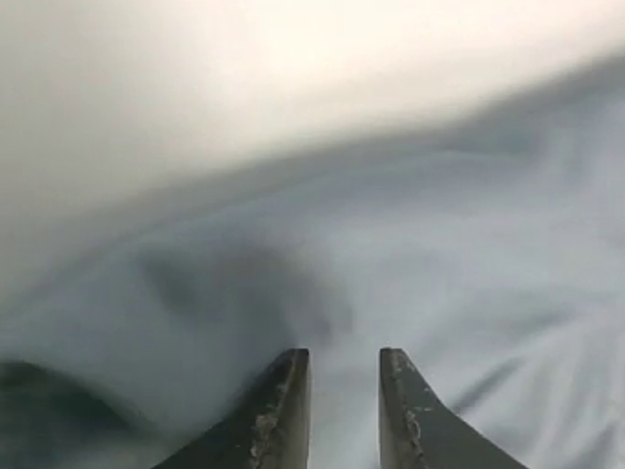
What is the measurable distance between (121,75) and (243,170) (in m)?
0.03

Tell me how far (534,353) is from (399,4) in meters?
0.14

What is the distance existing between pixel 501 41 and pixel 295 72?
0.07 m

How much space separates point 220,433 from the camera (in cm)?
9.6

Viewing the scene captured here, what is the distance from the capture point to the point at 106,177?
11.2 cm

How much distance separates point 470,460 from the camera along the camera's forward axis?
84 millimetres

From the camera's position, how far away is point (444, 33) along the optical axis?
0.501 ft

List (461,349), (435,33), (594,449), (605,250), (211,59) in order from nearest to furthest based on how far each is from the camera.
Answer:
(211,59) → (435,33) → (461,349) → (605,250) → (594,449)

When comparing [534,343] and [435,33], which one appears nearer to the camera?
[435,33]

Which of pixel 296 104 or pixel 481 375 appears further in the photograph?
pixel 481 375

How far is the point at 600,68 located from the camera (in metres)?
0.21

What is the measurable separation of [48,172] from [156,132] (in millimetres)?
18

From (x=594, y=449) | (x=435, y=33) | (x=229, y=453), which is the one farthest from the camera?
(x=594, y=449)

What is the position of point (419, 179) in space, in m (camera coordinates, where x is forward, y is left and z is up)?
(0.165, -0.025, 0.013)

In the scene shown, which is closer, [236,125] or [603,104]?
[236,125]

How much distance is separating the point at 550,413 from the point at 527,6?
165 mm

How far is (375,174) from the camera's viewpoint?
0.512 ft

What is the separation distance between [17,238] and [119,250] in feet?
0.06

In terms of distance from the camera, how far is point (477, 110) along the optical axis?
0.18m

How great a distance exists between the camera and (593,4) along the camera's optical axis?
196mm

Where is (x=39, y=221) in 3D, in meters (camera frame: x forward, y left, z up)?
(0.107, 0.040, 0.002)

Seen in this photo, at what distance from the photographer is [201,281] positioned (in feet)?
0.42

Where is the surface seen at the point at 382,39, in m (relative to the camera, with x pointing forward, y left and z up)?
(0.140, -0.014, 0.038)
